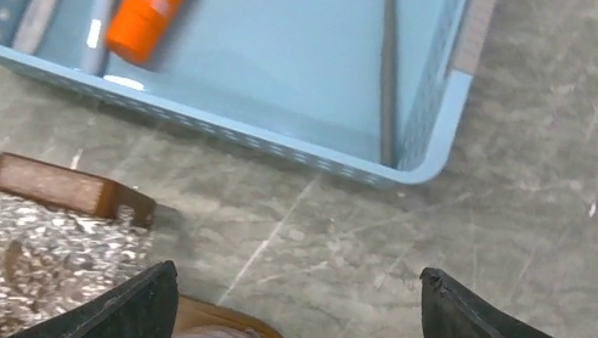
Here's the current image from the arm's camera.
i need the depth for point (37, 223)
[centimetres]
25.7
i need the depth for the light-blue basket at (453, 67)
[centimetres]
27.4
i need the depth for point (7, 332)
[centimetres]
25.1
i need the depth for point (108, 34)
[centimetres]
33.6
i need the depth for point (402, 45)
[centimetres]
36.3
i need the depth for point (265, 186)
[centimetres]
34.8
